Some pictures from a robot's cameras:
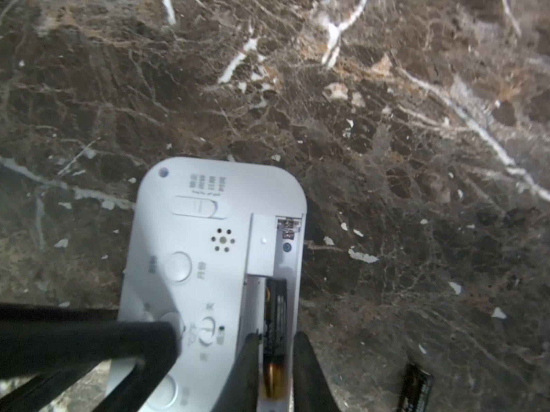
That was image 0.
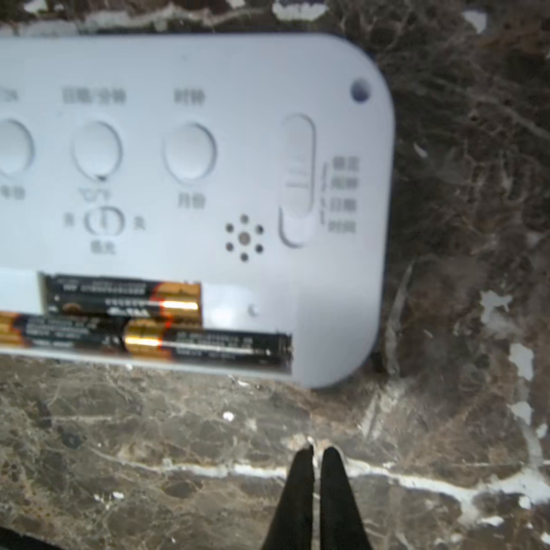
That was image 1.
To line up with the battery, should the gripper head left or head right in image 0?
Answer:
right
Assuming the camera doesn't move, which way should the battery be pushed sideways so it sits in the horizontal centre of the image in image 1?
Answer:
right
